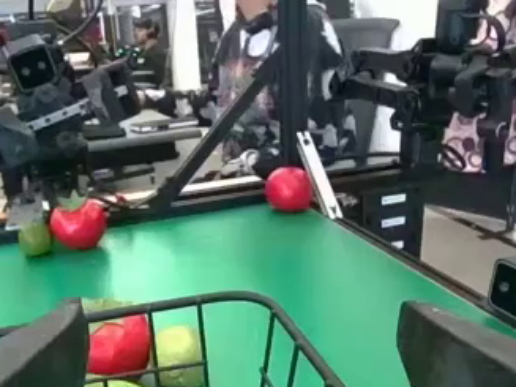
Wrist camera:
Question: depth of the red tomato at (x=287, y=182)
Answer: Approximately 75.3cm

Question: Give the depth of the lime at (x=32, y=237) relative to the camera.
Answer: Approximately 67.9cm

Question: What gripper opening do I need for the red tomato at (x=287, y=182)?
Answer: Approximately 6.7cm

